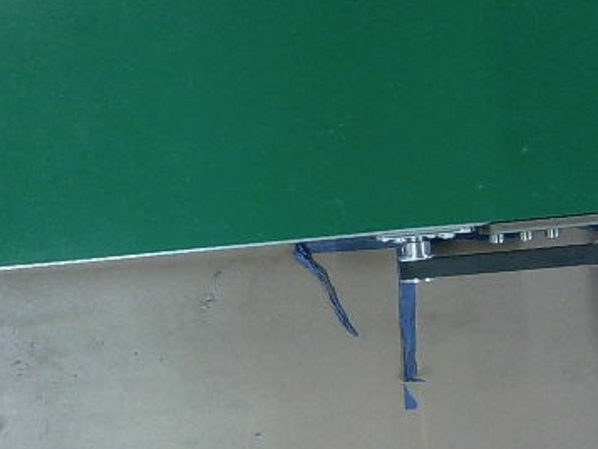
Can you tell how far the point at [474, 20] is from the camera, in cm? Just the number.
39.2
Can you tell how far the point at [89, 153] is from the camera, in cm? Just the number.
39.1
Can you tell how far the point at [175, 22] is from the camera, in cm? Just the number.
39.3
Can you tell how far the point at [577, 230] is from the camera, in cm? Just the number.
38.9
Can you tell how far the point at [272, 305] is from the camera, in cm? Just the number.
45.9
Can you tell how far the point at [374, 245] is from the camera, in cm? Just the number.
45.7
